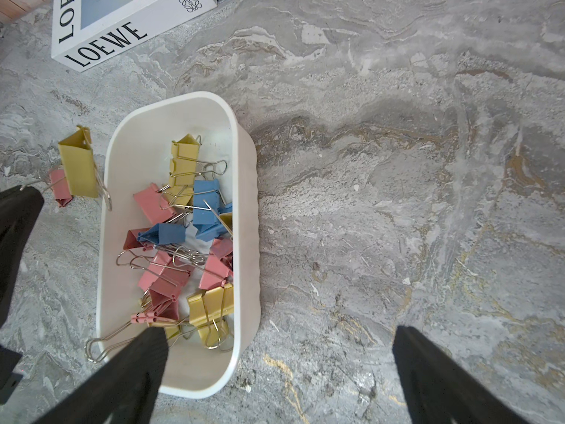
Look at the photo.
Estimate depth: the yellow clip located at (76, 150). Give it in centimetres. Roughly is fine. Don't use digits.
eighteen centimetres
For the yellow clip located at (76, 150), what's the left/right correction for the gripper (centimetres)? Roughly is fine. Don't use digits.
fifteen centimetres left
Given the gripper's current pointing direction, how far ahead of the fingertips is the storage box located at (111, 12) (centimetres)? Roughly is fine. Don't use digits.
thirty-five centimetres
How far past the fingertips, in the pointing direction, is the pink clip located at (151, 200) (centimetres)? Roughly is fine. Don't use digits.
nineteen centimetres
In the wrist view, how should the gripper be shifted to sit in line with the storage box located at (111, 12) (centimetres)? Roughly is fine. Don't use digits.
twenty-four centimetres left; fifteen centimetres up
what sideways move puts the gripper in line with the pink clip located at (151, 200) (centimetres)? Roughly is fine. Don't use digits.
fifteen centimetres left
